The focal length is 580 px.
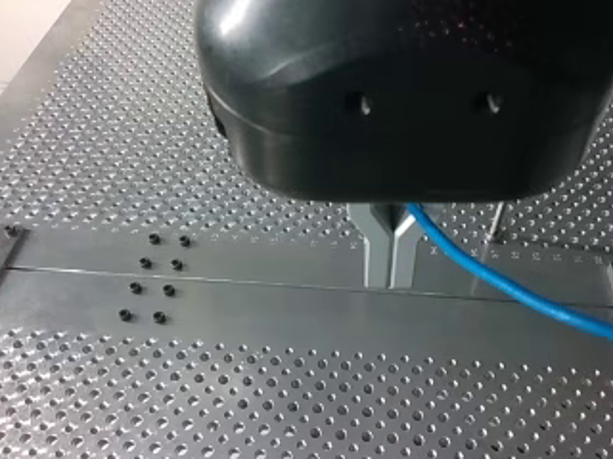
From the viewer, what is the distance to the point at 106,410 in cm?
46.9

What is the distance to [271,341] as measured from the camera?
19.89 inches

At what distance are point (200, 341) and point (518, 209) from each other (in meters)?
0.349

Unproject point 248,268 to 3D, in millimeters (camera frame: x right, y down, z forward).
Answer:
(-56, 38, 561)

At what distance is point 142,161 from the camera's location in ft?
2.192

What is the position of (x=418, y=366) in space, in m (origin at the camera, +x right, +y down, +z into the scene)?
(0.095, 0.116, 0.485)

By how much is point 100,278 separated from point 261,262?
14.9 cm

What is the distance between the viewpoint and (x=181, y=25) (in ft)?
2.824

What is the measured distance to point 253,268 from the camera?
1.839 ft

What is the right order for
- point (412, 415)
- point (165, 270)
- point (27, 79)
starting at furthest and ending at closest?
point (27, 79)
point (165, 270)
point (412, 415)

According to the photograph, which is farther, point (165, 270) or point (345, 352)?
point (165, 270)

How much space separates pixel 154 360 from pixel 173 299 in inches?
2.47

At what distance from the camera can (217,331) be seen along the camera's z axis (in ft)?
1.687

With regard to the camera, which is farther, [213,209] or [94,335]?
[213,209]

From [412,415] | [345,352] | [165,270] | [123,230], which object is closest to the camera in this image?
[412,415]

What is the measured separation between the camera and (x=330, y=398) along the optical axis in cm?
47.2

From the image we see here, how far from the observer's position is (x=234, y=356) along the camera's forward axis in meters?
0.497

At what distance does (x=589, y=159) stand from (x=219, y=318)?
0.450m

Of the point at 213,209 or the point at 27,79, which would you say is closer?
the point at 213,209

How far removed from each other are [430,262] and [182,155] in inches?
12.05

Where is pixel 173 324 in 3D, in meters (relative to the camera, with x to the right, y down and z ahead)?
(-0.117, 0.084, 0.521)

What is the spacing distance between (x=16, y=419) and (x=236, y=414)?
0.171 m

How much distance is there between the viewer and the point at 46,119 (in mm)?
720
